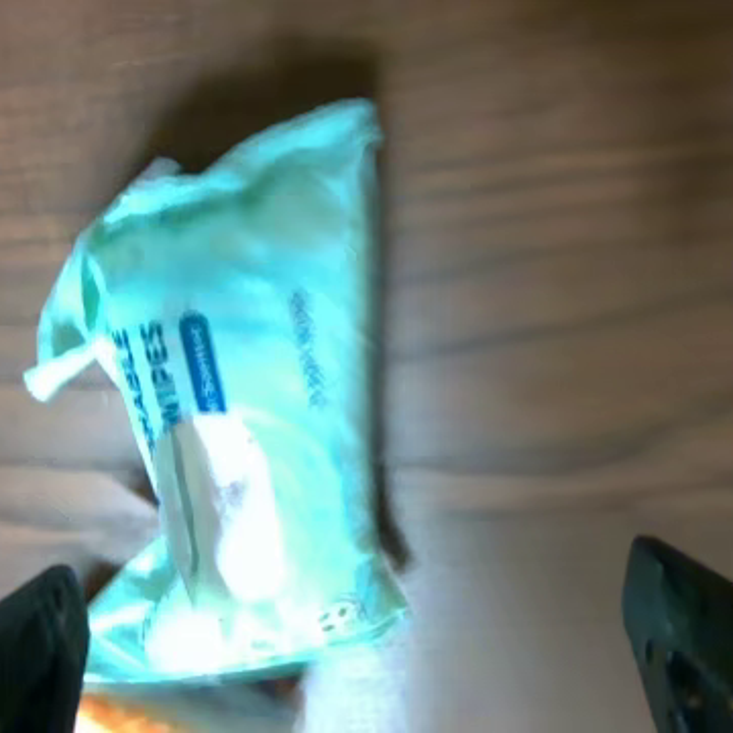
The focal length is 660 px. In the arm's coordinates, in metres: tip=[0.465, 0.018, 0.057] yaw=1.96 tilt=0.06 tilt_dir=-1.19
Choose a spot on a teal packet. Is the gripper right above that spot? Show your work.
Teal packet: at (210, 296)
Going straight down, the gripper lands at: (344, 475)
Gap right in the image ≈ -0.022 m
Gap up in the image ≈ 0.036 m
Image right, in the arm's axes = (cos(yaw), sin(yaw)) = (cos(1.96), sin(1.96)) = (-0.379, 0.925)
Image up, in the arm's axes = (-sin(yaw), cos(yaw)) = (-0.925, -0.379)
Move = gap right × image right + gap up × image up = -0.022 × (-0.379, 0.925) + 0.036 × (-0.925, -0.379) = (-0.025, -0.034) m
New position = tip + move = (0.465, 0.018) + (-0.025, -0.034) = (0.440, -0.016) m
Length of the move = √((-0.025)² + (-0.034)²) = 0.042 m
Lined up (within 0.02 m)? 0.042 ≥ 0.02, so no
